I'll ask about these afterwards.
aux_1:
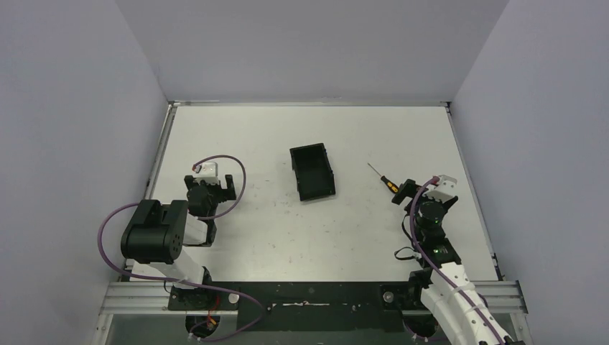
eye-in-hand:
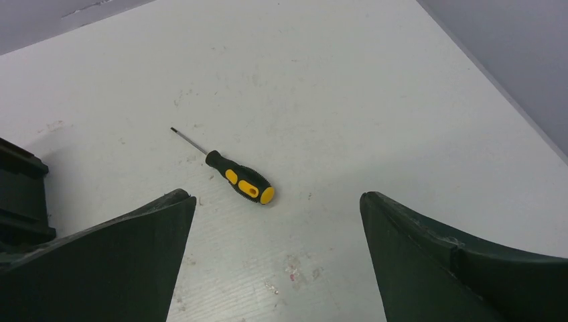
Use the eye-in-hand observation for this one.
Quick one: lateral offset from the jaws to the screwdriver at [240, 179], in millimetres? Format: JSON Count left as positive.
{"left_mm": 35}

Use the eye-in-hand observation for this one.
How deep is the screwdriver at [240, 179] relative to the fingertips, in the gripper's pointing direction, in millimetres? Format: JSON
{"answer_mm": 79}

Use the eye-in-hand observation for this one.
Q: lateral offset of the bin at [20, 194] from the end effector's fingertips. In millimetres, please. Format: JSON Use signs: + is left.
{"left_mm": 264}

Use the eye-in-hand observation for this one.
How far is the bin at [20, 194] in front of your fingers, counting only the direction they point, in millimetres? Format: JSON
{"answer_mm": 80}

